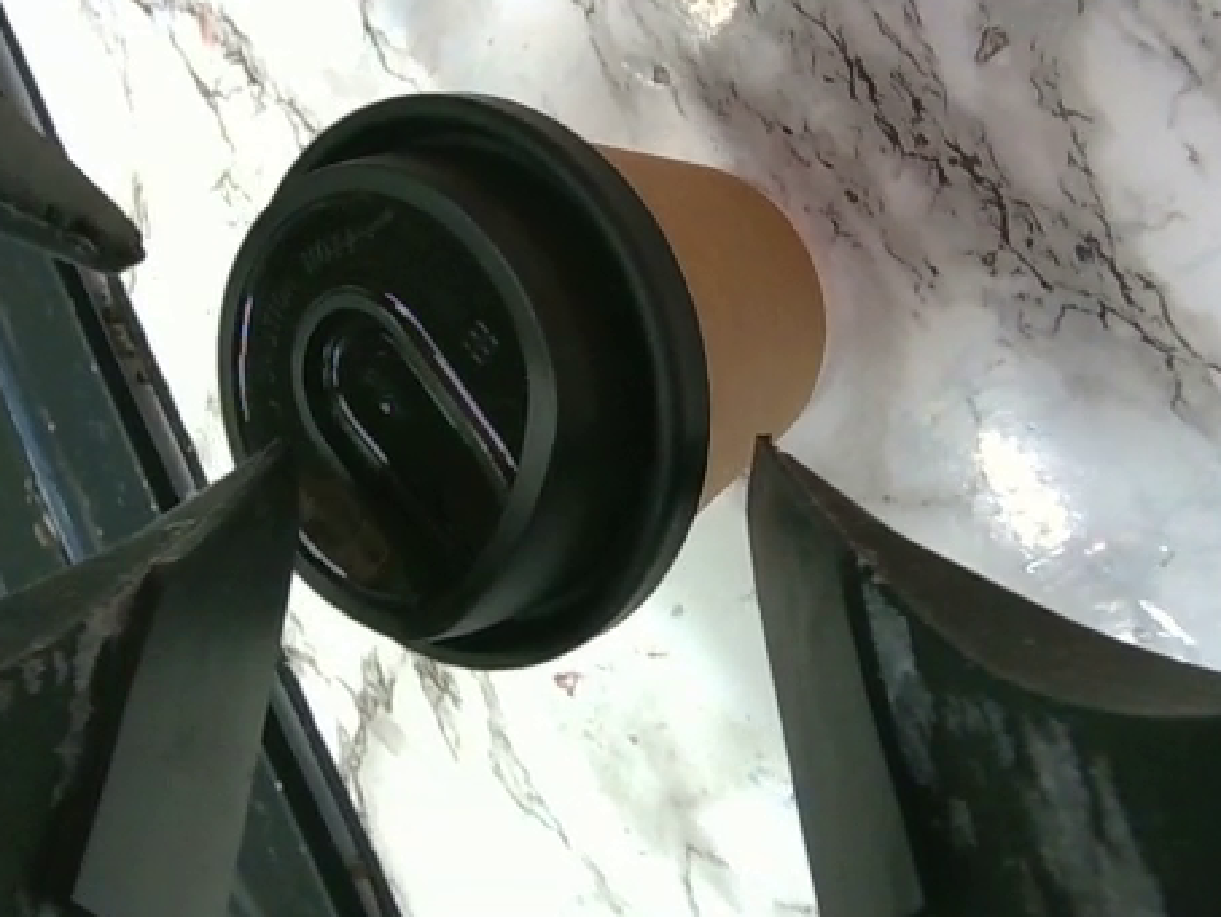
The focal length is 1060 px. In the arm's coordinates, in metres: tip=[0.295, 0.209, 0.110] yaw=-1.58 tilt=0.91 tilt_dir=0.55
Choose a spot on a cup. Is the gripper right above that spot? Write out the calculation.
Cup: at (517, 337)
Going straight down, the gripper lands at: (521, 481)
Offset right in the picture ≈ 0.007 m
Offset up in the picture ≈ 0.021 m
Picture right, in the arm's axes = (cos(yaw), sin(yaw)) = (cos(-1.58), sin(-1.58)) = (-0.009, -1.000)
Picture up, in the arm's axes = (-sin(yaw), cos(yaw)) = (1.000, -0.009)
Move = offset right × picture right + offset up × picture up = 0.007 × (-0.009, -1.000) + 0.021 × (1.000, -0.009) = (0.021, -0.007) m
New position = tip + move = (0.295, 0.209) + (0.021, -0.007) = (0.316, 0.202) m
Distance to move = √(0.021² + (-0.007)²) = 0.022 m
Lined up (within 0.02 m)? 0.022 ≥ 0.02, so no
